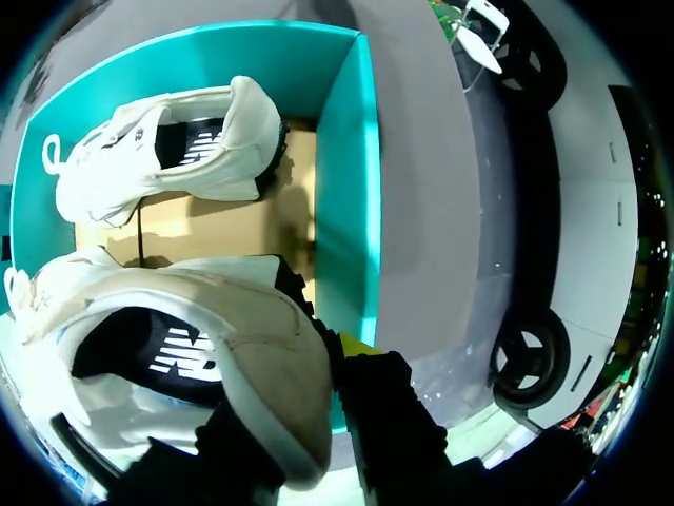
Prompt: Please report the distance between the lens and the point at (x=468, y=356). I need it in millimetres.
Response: I'd say 1455 millimetres.

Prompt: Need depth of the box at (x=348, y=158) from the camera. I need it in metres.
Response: 0.137 metres from the camera.

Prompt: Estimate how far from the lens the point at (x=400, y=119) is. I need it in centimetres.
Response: 25.9 centimetres or so.

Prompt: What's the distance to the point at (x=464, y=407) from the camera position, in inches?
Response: Close to 64.5 inches.

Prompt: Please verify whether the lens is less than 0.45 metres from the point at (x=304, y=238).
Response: yep

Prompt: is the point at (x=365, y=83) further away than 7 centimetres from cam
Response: yep

